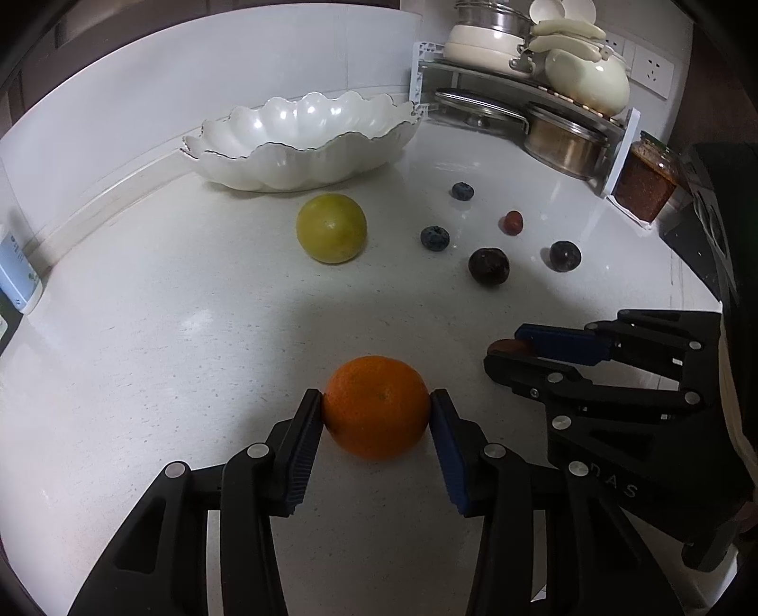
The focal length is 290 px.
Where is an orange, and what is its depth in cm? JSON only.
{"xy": [376, 407], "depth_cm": 10.3}
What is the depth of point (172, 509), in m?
0.05
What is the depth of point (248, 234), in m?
0.23
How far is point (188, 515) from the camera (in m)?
0.05
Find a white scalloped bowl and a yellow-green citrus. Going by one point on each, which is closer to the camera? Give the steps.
White scalloped bowl: pixel (303, 142), depth: about 35.1 cm
Yellow-green citrus: pixel (331, 227), depth: about 17.6 cm
Comparison: 17.6 < 35.1
Closer: yellow-green citrus
